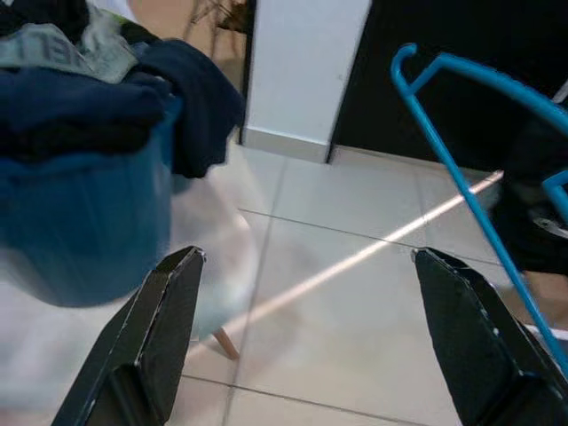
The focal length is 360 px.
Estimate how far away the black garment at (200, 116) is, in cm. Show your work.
Real size ≈ 15.5 cm
Edge pixels: (170, 40), (219, 162)
Size in pixels = √((219 - 170)² + (162 - 40)²) = 131 px
Distance from the camera = focal length × real size / size in pixels = 360 × 15.5 / 131 = 42.6 cm
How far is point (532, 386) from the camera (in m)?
0.065
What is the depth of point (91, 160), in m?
0.281
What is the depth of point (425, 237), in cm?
123.1
